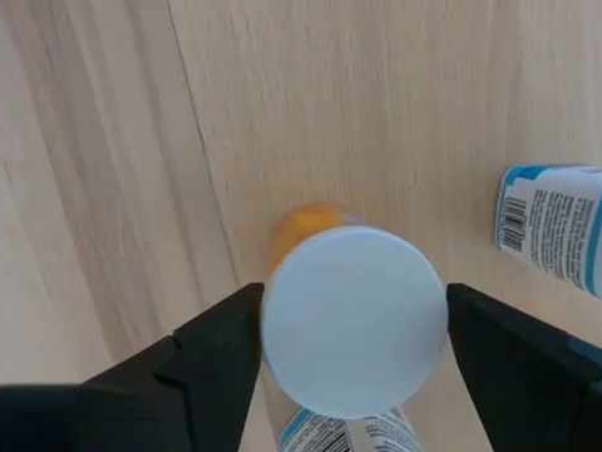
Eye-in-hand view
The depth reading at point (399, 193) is 15.6 cm.
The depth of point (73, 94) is 18.1 cm.
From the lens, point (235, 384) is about 8.1 cm away.
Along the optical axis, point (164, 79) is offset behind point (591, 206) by 7.4 cm.
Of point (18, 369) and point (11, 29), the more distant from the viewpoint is point (18, 369).
